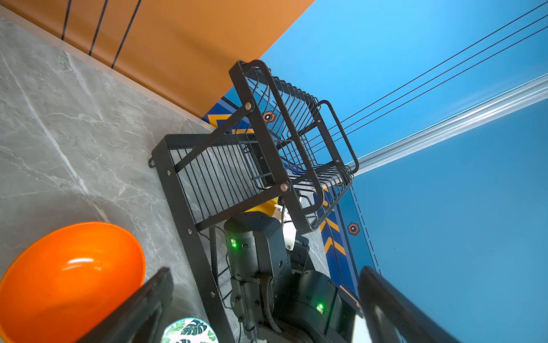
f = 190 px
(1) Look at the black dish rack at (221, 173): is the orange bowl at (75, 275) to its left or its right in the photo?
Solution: Left
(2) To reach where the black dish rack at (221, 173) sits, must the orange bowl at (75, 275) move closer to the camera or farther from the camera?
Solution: Farther
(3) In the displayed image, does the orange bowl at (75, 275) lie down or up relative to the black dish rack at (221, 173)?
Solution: Down
